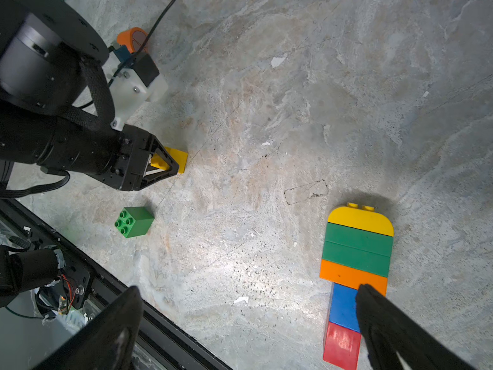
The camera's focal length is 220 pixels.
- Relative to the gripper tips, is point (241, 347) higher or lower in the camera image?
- Point (241, 347) is lower in the camera image.
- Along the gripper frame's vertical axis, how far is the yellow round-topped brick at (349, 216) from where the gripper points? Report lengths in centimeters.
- Move 5.3 centimeters down.
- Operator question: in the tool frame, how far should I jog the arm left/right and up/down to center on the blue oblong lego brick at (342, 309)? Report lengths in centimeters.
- It's 10.2 centimeters right and 13.1 centimeters down in the gripper's frame.
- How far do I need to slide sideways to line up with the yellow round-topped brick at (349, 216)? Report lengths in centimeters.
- 11.2 centimeters right.
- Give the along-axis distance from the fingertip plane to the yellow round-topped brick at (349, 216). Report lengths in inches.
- 5.1 inches in the pointing direction.
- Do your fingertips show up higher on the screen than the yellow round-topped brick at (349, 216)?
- No.
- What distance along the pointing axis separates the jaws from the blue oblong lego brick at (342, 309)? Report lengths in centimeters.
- I'd say 8.4 centimeters.
